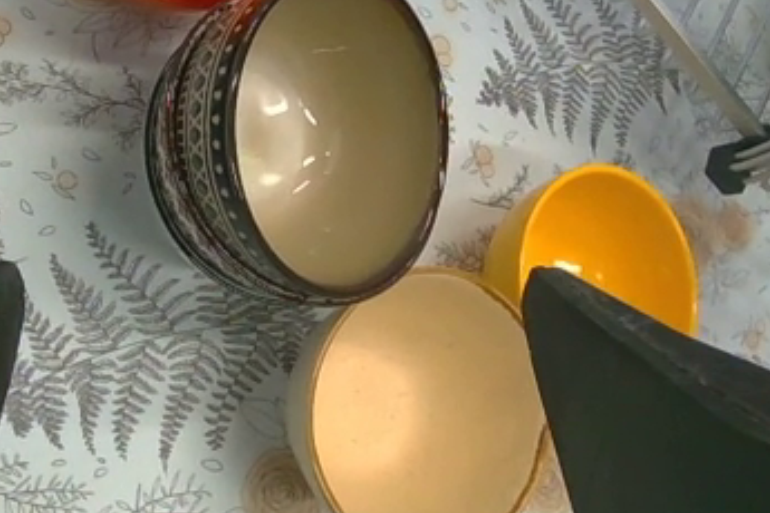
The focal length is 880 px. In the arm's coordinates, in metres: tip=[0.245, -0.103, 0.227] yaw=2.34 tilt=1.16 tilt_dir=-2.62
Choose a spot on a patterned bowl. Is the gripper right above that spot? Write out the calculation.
Patterned bowl: pixel (300, 132)
Spot straight below the gripper: (10, 331)
Offset right in the picture ≈ 0.094 m
Offset up in the picture ≈ 0.076 m
Picture right, in the arm's axes = (cos(yaw), sin(yaw)) = (cos(2.34), sin(2.34)) = (-0.696, 0.718)
Picture up, in the arm's axes = (-sin(yaw), cos(yaw)) = (-0.718, -0.696)
Move = offset right × picture right + offset up × picture up = 0.094 × (-0.696, 0.718) + 0.076 × (-0.718, -0.696) = (-0.120, 0.015) m
Goal = tip + move = (0.245, -0.103) + (-0.120, 0.015) = (0.125, -0.088) m
Distance to move = √((-0.120)² + 0.015²) = 0.121 m
Lined up (within 0.02 m)? 0.121 ≥ 0.02, so no
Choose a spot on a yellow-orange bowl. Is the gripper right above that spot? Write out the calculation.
Yellow-orange bowl: pixel (597, 221)
Spot straight below the gripper: (10, 331)
Offset right in the picture ≈ 0.264 m
Offset up in the picture ≈ 0.056 m
Picture right, in the arm's axes = (cos(yaw), sin(yaw)) = (cos(2.34), sin(2.34)) = (-0.696, 0.718)
Picture up, in the arm's axes = (-sin(yaw), cos(yaw)) = (-0.718, -0.696)
Move = offset right × picture right + offset up × picture up = 0.264 × (-0.696, 0.718) + 0.056 × (-0.718, -0.696) = (-0.224, 0.151) m
Goal = tip + move = (0.245, -0.103) + (-0.224, 0.151) = (0.021, 0.048) m
Distance to move = √((-0.224)² + 0.151²) = 0.270 m
Lined up (within 0.02 m)? 0.270 ≥ 0.02, so no
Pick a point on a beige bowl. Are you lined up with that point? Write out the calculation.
Beige bowl: pixel (414, 400)
Spot straight below the gripper: (10, 331)
Offset right in the picture ≈ 0.172 m
Offset up in the picture ≈ -0.027 m
Picture right, in the arm's axes = (cos(yaw), sin(yaw)) = (cos(2.34), sin(2.34)) = (-0.696, 0.718)
Picture up, in the arm's axes = (-sin(yaw), cos(yaw)) = (-0.718, -0.696)
Move = offset right × picture right + offset up × picture up = 0.172 × (-0.696, 0.718) + (-0.027) × (-0.718, -0.696) = (-0.100, 0.142) m
Goal = tip + move = (0.245, -0.103) + (-0.100, 0.142) = (0.145, 0.039) m
Distance to move = √((-0.100)² + 0.142²) = 0.174 m
Lined up (within 0.02 m)? 0.174 ≥ 0.02, so no
